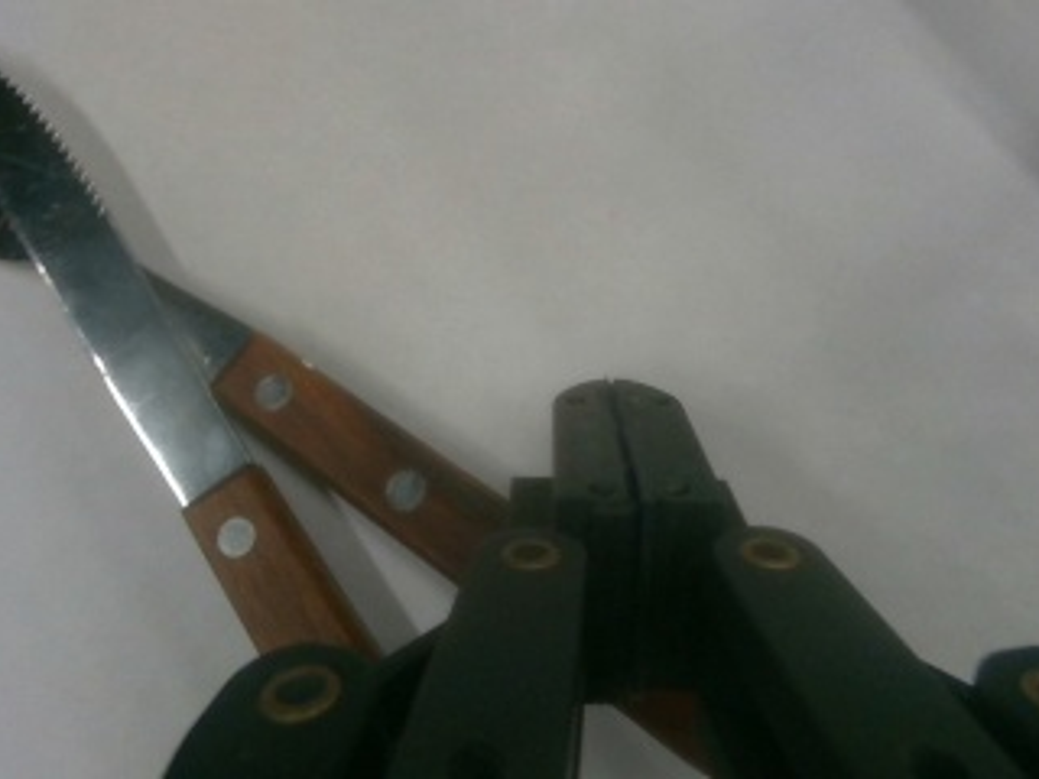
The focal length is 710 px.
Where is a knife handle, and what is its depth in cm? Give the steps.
Pixel: (293, 608)
Edges: (236, 608), (318, 556)
Size in pixels = sqrt((318 - 236)^2 + (608 - 556)^2) = 97 px
Physical size ≈ 1.2 cm
Distance = focal length * physical size / size in pixels = 710 * 1.2 / 97 = 8.8 cm
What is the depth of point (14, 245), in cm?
13.0
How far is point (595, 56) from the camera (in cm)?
13.1
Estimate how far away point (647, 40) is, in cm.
13.1
